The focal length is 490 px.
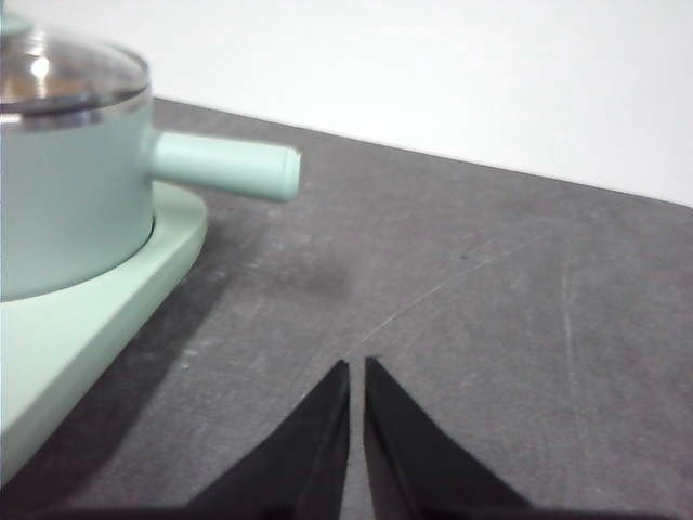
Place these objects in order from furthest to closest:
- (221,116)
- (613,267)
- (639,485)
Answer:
(221,116)
(613,267)
(639,485)

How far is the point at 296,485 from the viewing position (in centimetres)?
7.1

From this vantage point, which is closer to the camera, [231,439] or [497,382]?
[231,439]

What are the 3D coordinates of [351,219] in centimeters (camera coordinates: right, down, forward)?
(-0.4, -4.0, 49.8)

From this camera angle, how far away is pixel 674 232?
2.032 feet

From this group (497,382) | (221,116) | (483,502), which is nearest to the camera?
(483,502)

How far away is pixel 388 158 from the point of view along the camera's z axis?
68.0 centimetres

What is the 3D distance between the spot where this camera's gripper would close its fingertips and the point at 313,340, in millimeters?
209

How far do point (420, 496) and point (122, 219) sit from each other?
0.790ft

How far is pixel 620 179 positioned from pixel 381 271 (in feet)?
1.567

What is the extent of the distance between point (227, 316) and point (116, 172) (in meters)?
0.127

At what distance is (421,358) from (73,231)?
8.71 inches

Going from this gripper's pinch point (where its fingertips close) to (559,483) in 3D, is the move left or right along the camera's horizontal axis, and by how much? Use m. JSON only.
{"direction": "right", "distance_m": 0.109}

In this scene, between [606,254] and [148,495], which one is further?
[606,254]

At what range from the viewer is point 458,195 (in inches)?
23.68

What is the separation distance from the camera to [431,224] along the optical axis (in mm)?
517

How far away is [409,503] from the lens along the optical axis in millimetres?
68

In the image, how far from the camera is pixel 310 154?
63.9 cm

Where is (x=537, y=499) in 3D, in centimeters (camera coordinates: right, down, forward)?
(9.4, 12.5, 25.4)

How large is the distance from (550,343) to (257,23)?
1.862 feet

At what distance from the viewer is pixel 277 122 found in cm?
73.1

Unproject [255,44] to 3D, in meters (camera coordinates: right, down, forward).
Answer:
(-0.141, -0.300, 0.688)

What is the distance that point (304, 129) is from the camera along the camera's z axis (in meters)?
0.728

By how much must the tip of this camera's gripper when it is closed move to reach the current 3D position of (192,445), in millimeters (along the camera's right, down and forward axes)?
(-83, 65, 123)

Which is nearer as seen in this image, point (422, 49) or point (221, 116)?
point (422, 49)

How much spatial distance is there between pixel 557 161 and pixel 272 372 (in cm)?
57.4

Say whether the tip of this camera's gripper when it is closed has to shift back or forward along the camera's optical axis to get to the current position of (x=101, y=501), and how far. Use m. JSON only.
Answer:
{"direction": "forward", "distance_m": 0.092}
